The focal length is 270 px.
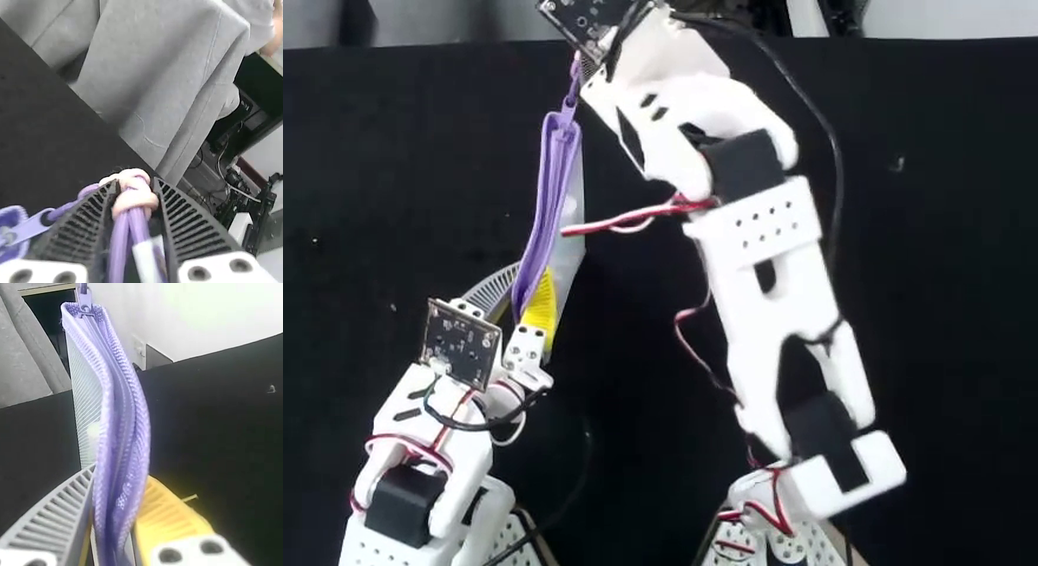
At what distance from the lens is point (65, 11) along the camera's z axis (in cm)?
49.6

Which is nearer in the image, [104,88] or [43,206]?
[43,206]

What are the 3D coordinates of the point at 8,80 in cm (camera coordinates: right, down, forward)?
(-20.4, -9.3, 42.5)

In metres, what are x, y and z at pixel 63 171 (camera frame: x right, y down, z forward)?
(-0.109, 0.042, 0.383)

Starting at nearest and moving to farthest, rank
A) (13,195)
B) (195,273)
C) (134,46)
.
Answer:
(195,273), (13,195), (134,46)

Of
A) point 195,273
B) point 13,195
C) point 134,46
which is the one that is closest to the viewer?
point 195,273

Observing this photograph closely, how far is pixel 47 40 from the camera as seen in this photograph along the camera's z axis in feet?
1.73

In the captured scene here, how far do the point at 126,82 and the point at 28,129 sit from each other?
0.689ft

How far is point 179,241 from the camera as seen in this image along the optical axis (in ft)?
0.29

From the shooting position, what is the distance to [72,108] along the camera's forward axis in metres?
0.45

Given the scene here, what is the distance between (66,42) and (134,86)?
0.499 ft

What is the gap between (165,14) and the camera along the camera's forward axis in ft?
1.46

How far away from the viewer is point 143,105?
56.7 centimetres

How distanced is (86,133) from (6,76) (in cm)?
14.9

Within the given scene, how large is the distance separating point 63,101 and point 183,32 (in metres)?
0.23

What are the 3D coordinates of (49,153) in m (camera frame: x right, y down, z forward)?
(-0.130, 0.018, 0.389)

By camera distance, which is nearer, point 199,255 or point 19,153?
point 199,255

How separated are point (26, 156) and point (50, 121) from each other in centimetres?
7.2

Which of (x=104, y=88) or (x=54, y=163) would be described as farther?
(x=104, y=88)

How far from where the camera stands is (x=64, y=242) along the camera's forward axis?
88 mm

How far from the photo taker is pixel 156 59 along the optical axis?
492 mm

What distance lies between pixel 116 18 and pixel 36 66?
0.16m

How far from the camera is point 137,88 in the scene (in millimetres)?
538
